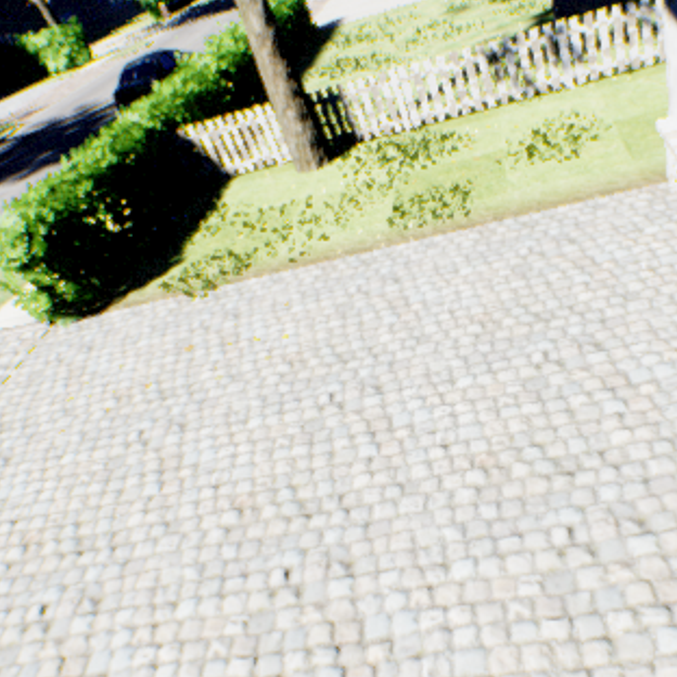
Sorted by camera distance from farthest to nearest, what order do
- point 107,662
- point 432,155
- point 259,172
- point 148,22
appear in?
point 148,22 > point 259,172 > point 432,155 > point 107,662

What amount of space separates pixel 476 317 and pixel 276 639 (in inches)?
178

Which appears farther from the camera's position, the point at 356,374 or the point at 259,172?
the point at 259,172

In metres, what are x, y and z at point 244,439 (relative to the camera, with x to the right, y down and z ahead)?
(-1.02, 1.18, 8.07)

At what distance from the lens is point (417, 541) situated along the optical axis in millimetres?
5866

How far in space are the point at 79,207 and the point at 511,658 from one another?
10.9 metres

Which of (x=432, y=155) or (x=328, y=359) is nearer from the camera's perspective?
(x=328, y=359)

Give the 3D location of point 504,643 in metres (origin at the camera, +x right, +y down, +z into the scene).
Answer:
(1.21, 2.23, 4.76)

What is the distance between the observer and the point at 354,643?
5.26 metres

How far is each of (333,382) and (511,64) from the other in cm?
926

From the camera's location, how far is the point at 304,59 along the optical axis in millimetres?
26374

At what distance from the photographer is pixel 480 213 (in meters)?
10.9

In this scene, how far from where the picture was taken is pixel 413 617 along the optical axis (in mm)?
5246

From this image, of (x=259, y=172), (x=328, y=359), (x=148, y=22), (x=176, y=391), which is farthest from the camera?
(x=148, y=22)

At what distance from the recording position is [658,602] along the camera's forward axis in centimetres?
455

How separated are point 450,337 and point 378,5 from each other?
27.3 meters

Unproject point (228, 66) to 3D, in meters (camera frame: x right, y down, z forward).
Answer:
(-2.83, -7.41, 20.64)

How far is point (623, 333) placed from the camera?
23.6ft

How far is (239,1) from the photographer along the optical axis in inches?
549

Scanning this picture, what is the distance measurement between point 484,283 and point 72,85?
3638 centimetres

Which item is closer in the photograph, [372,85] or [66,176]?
[66,176]

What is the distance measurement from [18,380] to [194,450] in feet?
15.0

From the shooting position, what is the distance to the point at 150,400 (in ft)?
31.4
